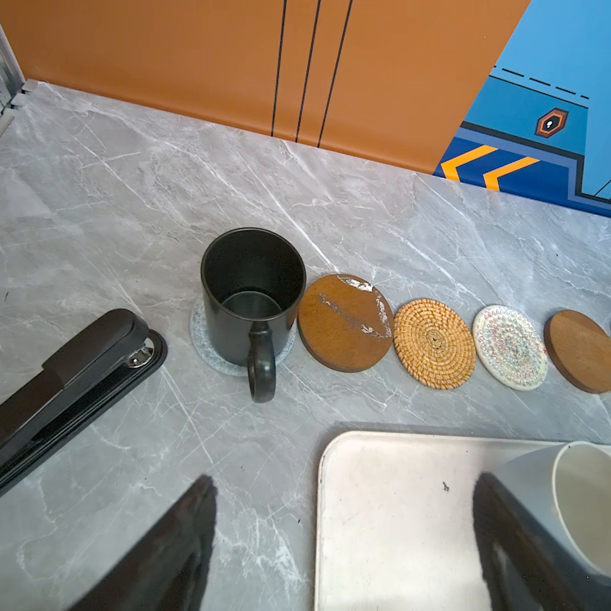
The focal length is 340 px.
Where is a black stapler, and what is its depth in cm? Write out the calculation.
Location: (112, 355)
Edge pixels: (26, 383), (71, 437)
Apparent size = √((71 − 26)² + (437 − 383)²) = 70 px
True size ≈ 5.5 cm
Depth = focal length × true size / apparent size = 340 × 5.5 / 70 = 26.7 cm
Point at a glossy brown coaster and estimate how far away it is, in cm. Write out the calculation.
Location: (343, 310)
Edge pixels: (345, 274), (345, 371)
Apparent size = 371 − 274 = 97 px
True size ≈ 10.9 cm
Depth = focal length × true size / apparent size = 340 × 10.9 / 97 = 38.2 cm
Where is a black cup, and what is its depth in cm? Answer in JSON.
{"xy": [252, 270], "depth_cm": 33.2}
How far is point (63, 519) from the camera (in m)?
0.248
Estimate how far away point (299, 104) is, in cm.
49.2
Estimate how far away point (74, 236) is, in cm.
34.9
